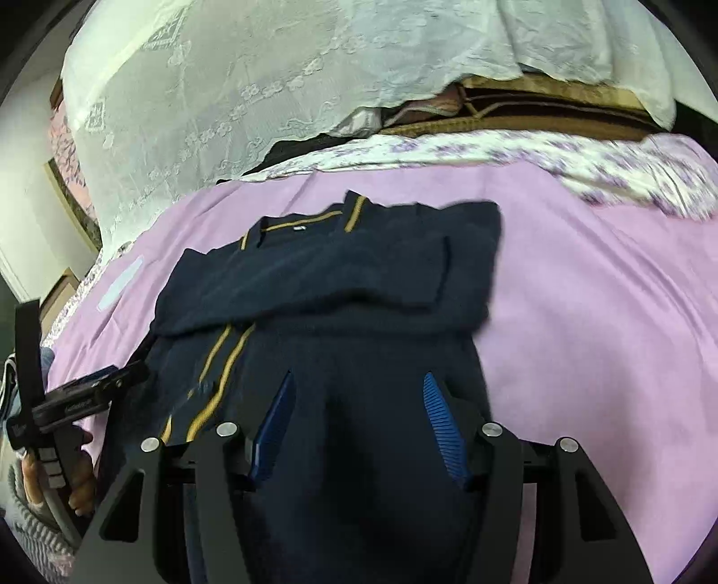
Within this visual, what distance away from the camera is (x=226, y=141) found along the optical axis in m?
0.56

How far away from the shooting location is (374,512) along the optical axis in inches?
3.86

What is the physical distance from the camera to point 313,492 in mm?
110

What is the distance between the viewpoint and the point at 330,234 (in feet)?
0.88

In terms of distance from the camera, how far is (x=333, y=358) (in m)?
0.16

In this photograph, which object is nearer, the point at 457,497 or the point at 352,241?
the point at 457,497

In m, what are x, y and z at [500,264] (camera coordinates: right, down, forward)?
(0.098, -0.029, 0.176)

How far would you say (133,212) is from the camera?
692 mm

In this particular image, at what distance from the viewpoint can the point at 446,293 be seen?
0.17 metres

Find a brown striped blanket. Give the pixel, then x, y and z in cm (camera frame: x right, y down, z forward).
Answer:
[538,112], at (33.8, -36.7, 34.7)

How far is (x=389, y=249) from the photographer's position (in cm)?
21.0

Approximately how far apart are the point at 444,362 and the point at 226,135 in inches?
28.91

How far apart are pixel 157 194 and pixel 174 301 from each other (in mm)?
725

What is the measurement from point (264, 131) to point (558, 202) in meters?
0.63

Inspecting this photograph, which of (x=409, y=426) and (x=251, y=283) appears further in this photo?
(x=251, y=283)

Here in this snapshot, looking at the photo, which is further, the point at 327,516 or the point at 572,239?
the point at 572,239

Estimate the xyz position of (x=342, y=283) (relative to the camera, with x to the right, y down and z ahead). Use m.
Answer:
(-0.012, -0.015, 0.185)

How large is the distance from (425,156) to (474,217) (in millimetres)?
154
